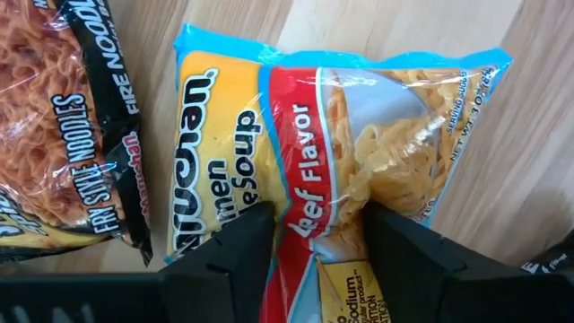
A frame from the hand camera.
Along its own axes, the gripper should go toward the blue-edged beef packet @ <332, 135> by 0.1 in right and 1.4 in up.
